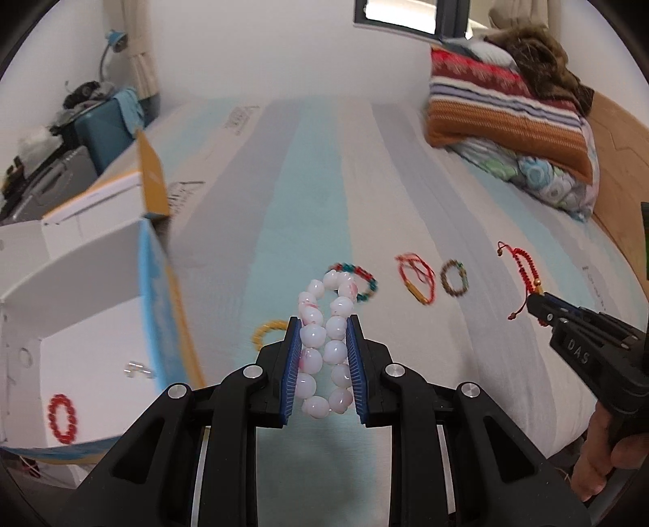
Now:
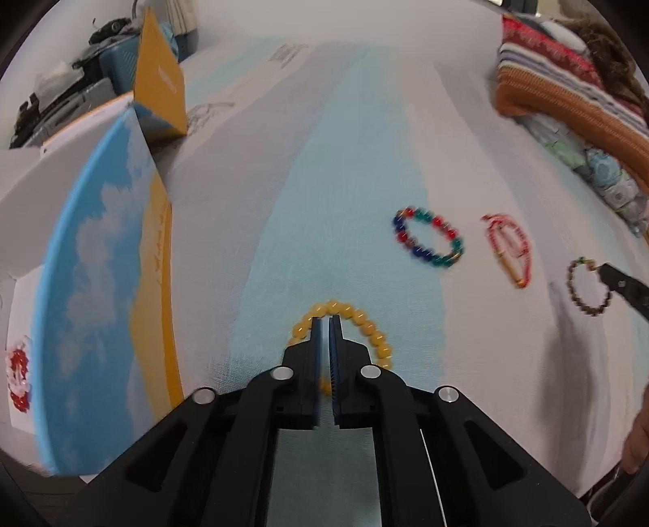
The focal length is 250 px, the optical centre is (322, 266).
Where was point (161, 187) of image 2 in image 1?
[170, 269]
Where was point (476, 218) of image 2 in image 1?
[391, 258]
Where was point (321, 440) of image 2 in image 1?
[296, 411]
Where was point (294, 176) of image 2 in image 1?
[258, 251]
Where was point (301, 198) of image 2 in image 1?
[265, 267]
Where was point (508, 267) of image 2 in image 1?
[415, 292]
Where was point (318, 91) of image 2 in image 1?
[270, 161]
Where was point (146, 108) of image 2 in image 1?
[152, 212]
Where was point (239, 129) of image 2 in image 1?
[212, 210]
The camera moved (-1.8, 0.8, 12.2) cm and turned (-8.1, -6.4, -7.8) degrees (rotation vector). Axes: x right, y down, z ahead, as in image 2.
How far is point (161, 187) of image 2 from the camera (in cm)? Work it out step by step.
In image 1: (170, 269)
Lens distortion: too large to triangulate
Estimated depth ≈ 19.0 cm
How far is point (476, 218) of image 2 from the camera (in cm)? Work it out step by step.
In image 1: (391, 258)
Lens distortion: too large to triangulate
Estimated depth ≈ 22.8 cm
